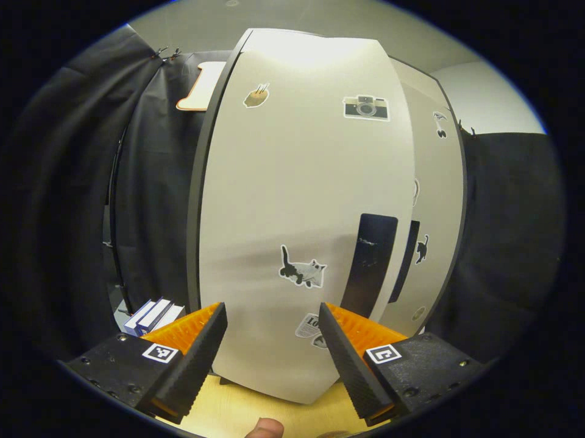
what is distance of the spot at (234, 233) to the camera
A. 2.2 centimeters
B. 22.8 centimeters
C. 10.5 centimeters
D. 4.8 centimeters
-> B
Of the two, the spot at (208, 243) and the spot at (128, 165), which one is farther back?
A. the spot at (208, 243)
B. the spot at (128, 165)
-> B
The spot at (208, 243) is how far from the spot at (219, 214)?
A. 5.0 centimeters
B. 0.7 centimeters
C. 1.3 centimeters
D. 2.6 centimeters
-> A
